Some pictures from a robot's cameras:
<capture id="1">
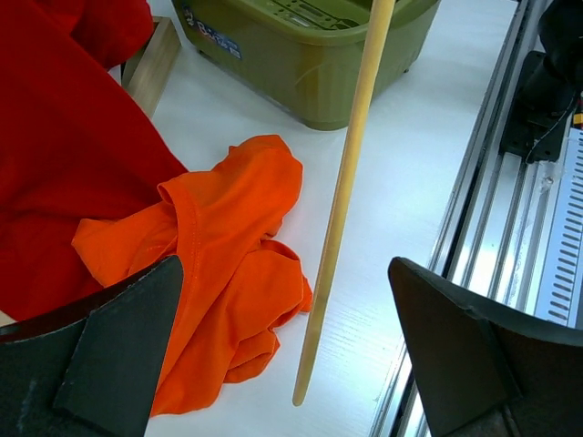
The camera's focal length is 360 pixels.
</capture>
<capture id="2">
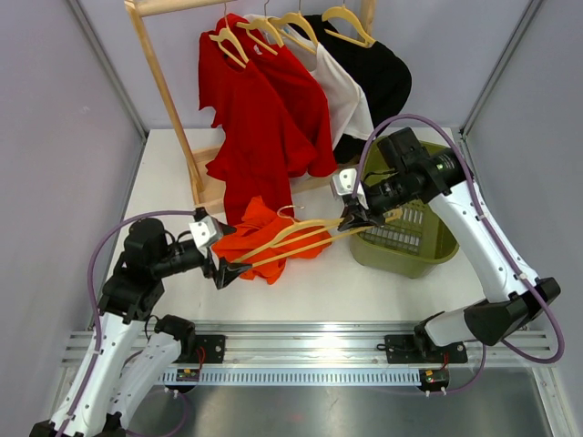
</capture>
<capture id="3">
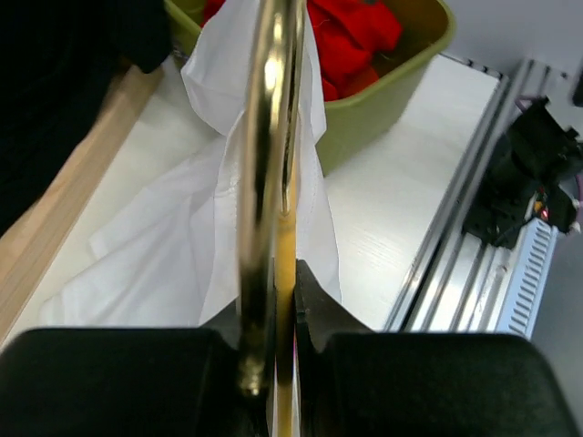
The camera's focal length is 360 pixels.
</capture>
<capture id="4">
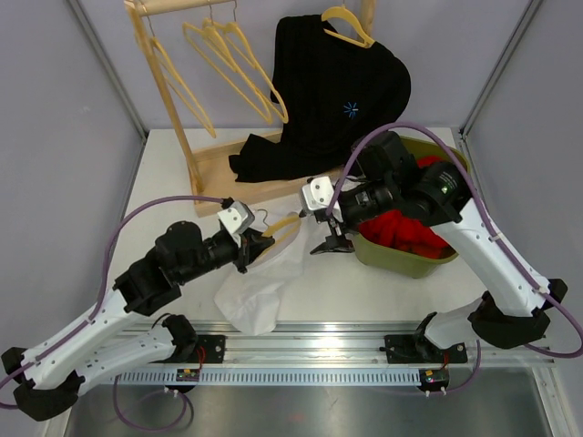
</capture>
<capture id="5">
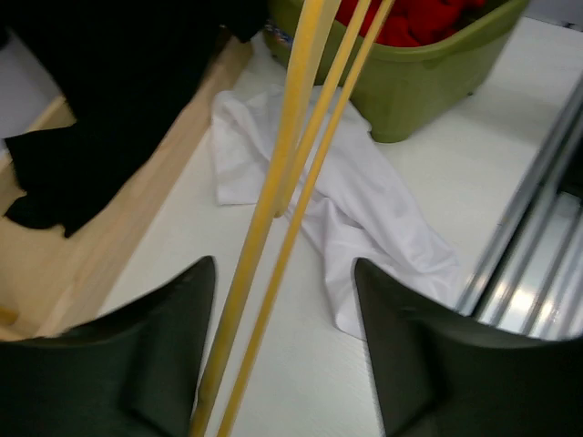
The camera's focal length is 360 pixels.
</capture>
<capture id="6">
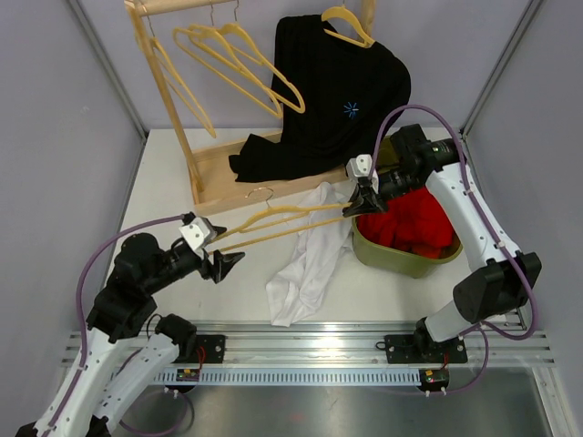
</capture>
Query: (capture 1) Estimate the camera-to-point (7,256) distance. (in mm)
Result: Close to 383 mm.
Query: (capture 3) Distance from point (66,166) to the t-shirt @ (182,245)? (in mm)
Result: My estimate is 173 mm.
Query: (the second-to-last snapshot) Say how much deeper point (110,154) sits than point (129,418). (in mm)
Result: Point (110,154) sits 443 mm further back.
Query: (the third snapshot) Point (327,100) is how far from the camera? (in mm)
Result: About 444 mm from the camera.
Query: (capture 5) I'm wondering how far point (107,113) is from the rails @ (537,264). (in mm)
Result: 626 mm or so.
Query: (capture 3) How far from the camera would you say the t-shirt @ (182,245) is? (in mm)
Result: That's 447 mm.
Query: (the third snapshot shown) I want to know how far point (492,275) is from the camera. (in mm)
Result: Maybe 450 mm.
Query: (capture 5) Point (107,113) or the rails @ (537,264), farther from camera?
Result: That would be point (107,113).
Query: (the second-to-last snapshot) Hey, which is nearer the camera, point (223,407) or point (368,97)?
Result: point (223,407)
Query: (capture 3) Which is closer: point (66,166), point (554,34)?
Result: Point (66,166) is the nearer one.
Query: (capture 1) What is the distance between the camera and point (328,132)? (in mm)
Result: Somewhere near 501 mm.
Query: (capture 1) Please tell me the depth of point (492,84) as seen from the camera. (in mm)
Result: It's 526 mm away.
